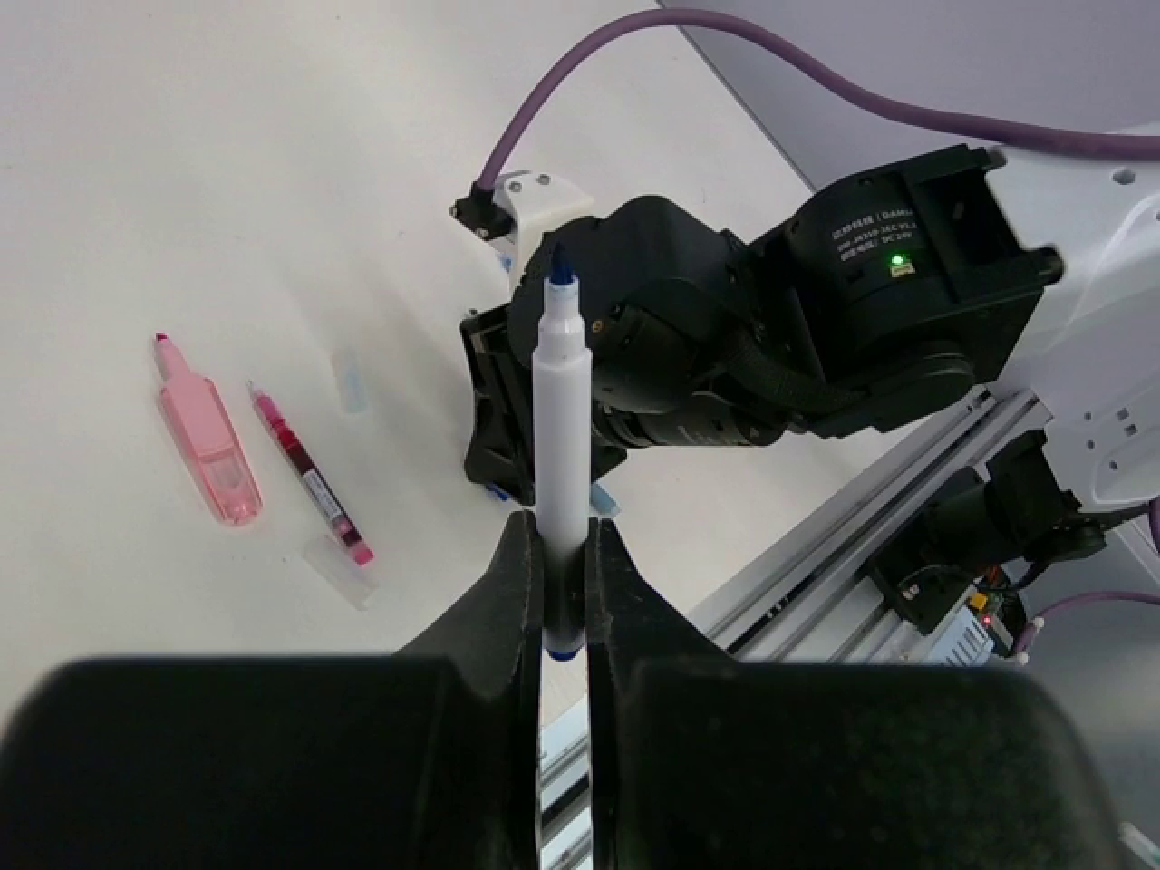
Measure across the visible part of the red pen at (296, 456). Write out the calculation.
True size: about 12.2 cm
Edges: (250, 385), (366, 563)
Size in the image = sqrt((366 - 250)^2 + (563 - 385)^2) = 212 px
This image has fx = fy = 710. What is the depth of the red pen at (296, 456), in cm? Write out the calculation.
Depth = focal length * true size / size in the image = 710 * 12.2 / 212 = 40.9 cm
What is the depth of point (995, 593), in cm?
59.2
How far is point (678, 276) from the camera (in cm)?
21.0
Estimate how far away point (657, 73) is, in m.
0.761
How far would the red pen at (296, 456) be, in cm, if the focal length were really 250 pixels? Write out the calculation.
Depth = focal length * true size / size in the image = 250 * 12.2 / 212 = 14.4 cm
